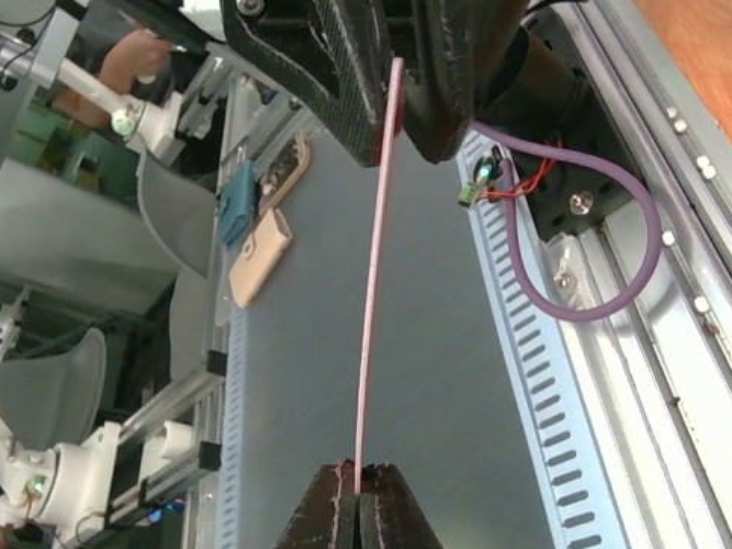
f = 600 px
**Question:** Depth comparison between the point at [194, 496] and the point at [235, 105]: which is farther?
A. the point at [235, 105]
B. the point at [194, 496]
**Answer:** A.

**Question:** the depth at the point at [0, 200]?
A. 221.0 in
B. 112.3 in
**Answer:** B.

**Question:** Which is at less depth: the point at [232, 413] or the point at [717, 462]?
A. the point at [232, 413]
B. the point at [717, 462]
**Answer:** B.

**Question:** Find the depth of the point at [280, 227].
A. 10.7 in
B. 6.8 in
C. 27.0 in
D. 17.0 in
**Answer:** C.

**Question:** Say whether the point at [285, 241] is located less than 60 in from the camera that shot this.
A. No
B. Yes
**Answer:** B.

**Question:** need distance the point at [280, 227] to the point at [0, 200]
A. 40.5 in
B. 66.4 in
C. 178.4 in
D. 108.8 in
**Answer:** D.

